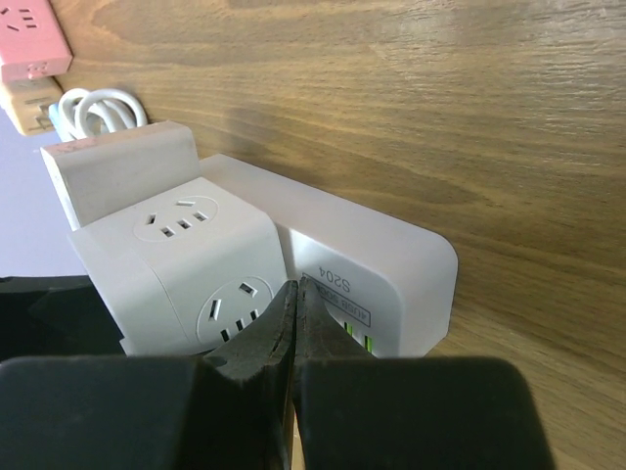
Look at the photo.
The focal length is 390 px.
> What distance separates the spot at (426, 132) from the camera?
11.9 cm
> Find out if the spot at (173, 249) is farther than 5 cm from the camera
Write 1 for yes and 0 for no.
1
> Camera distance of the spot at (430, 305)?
12.5 cm
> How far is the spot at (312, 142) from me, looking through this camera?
15.8 cm
